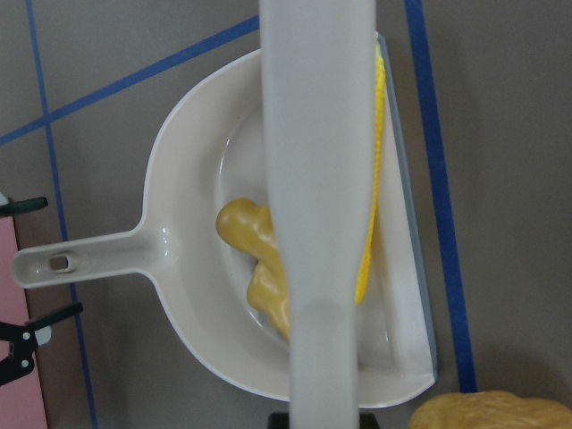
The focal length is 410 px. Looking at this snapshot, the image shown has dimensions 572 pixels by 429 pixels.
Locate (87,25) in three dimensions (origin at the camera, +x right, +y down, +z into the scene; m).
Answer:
(-0.194, -0.182, 0.399)

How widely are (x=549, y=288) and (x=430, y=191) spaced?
3.26 inches

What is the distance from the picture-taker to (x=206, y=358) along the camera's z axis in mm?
281

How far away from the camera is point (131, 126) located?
379mm

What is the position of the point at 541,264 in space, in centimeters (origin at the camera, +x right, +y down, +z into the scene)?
(14.0, 2.8, 22.8)

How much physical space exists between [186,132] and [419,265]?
182 mm

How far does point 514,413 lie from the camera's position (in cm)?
21.5

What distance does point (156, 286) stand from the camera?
0.290 metres

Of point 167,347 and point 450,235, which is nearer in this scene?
point 450,235

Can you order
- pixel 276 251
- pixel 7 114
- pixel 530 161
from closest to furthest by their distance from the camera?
pixel 530 161
pixel 276 251
pixel 7 114

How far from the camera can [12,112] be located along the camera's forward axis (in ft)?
1.565

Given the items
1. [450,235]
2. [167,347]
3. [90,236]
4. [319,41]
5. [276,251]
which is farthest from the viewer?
[90,236]

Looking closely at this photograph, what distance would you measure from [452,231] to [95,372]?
392mm

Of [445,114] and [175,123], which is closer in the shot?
[445,114]

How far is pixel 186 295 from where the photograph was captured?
0.980 feet

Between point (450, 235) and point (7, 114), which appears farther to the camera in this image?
point (7, 114)

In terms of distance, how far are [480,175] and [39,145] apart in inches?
17.50

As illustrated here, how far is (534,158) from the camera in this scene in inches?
8.87

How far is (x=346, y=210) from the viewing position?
87 millimetres

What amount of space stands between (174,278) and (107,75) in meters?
0.218

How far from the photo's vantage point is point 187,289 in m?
0.302

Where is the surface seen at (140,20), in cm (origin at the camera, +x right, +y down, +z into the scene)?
(-12.8, -17.0, 36.2)

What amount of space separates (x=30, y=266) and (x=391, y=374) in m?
0.289
